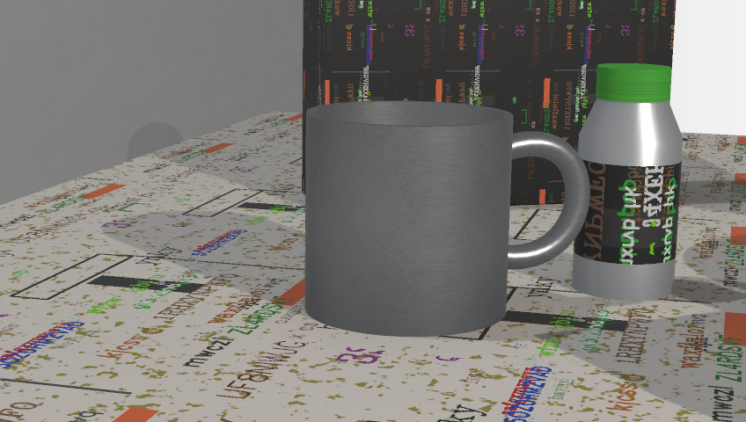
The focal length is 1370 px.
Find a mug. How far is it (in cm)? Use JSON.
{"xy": [421, 214], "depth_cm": 49.0}
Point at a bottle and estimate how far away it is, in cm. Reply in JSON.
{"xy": [630, 185], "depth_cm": 54.6}
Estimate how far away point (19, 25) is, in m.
3.661
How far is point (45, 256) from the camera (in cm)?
61.3
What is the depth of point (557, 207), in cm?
74.5
